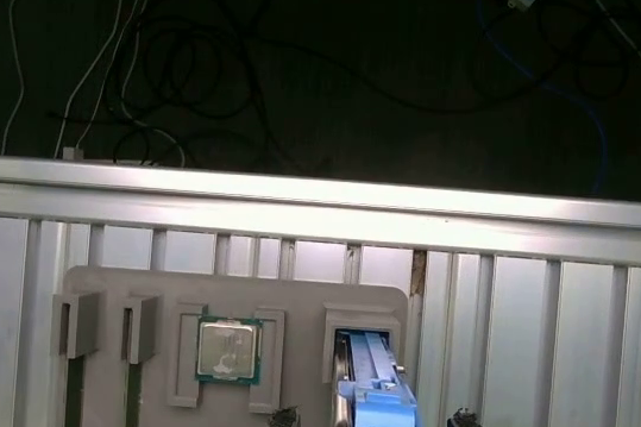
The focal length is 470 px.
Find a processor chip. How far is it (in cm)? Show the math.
Position in the image: (228, 341)
Endpoints: (227, 381), (229, 318)
Span in the image = sqrt((229 - 227)^2 + (381 - 318)^2) = 63 px
Real span ≈ 3.6 cm
Depth = focal length * real span / span in the image = 470 * 3.6 / 63 = 26.9 cm
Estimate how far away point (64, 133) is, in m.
1.147
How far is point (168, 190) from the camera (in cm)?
28.7
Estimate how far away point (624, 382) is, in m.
0.278
